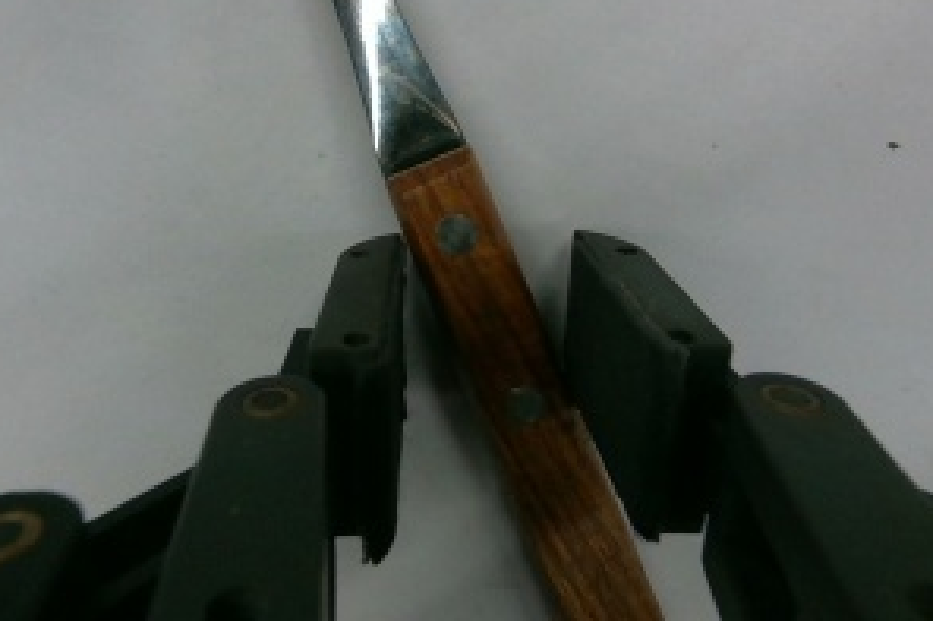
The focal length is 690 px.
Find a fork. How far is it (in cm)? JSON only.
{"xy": [480, 291], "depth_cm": 9.1}
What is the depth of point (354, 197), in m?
0.108
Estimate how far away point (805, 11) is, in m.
0.105
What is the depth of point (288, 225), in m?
0.108
